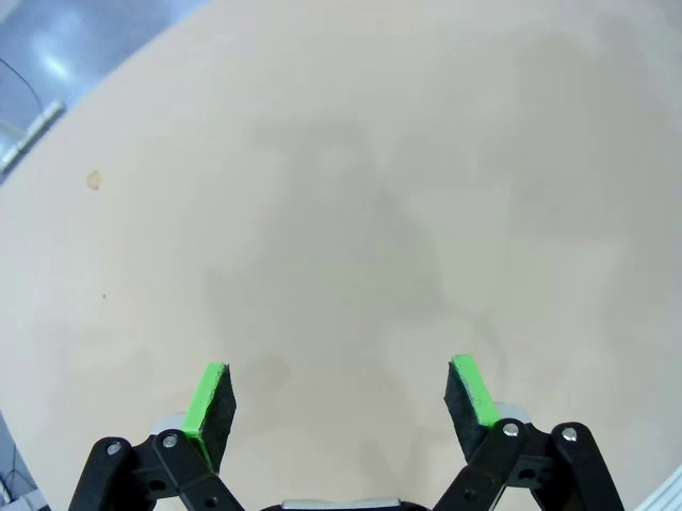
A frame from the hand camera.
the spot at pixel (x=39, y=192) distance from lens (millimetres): 296
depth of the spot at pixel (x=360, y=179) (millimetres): 261
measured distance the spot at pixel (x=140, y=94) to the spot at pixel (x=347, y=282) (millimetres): 249
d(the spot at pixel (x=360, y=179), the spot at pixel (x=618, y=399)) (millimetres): 255
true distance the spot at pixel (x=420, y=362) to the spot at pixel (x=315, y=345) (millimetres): 70
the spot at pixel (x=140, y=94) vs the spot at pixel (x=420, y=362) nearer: spot at pixel (x=420, y=362)
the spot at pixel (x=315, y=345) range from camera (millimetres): 253
